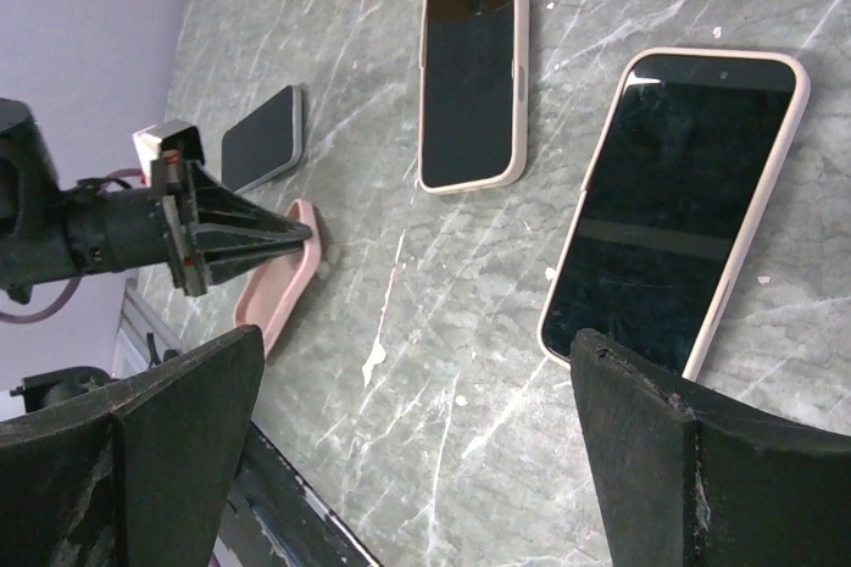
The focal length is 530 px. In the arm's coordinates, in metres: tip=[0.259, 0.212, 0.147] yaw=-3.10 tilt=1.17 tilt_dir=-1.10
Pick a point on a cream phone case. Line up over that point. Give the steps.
Cream phone case: pixel (791, 118)
Spot straight below the gripper: (632, 337)
Error right in the image ≈ 0.072 m
Error up in the image ≈ 0.081 m
Image right, in the arm's axes = (cos(yaw), sin(yaw)) = (cos(-3.10), sin(-3.10)) = (-0.999, -0.042)
Image up, in the arm's axes = (-sin(yaw), cos(yaw)) = (0.042, -0.999)
Move = error right · image right + error up · image up = 0.072 · (-0.999, -0.042) + 0.081 · (0.042, -0.999) = (-0.069, -0.084) m
New position = tip + move = (0.259, 0.212) + (-0.069, -0.084) = (0.190, 0.128) m
Length of the move = √((-0.069)² + (-0.084)²) = 0.109 m
Already lined up (within 0.02 m)? 0.109 ≥ 0.02, so no
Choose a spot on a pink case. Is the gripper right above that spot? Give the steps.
Pink case: pixel (278, 279)
Spot straight below the gripper: (632, 337)
Error right in the image ≈ -0.298 m
Error up in the image ≈ 0.050 m
Image right, in the arm's axes = (cos(yaw), sin(yaw)) = (cos(-3.10), sin(-3.10)) = (-0.999, -0.042)
Image up, in the arm's axes = (-sin(yaw), cos(yaw)) = (0.042, -0.999)
Move = error right · image right + error up · image up = -0.298 · (-0.999, -0.042) + 0.050 · (0.042, -0.999) = (0.300, -0.037) m
New position = tip + move = (0.259, 0.212) + (0.300, -0.037) = (0.559, 0.175) m
Length of the move = √(0.300² + (-0.037)²) = 0.302 m
Lined up (within 0.02 m)? 0.302 ≥ 0.02, so no
